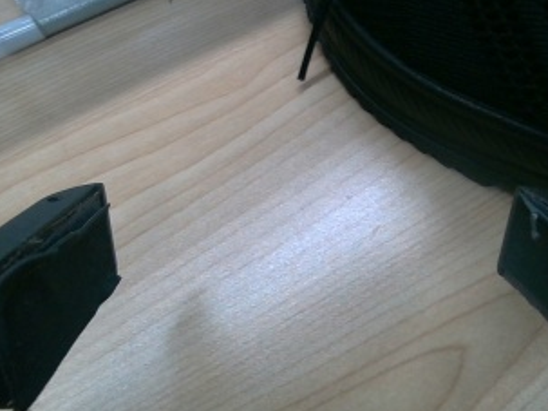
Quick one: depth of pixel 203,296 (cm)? 13
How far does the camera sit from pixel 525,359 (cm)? 11
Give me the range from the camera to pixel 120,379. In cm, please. 12
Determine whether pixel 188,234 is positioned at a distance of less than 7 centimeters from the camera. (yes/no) No.
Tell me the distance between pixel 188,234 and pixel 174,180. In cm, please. 2
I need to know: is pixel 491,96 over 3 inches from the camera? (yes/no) Yes.
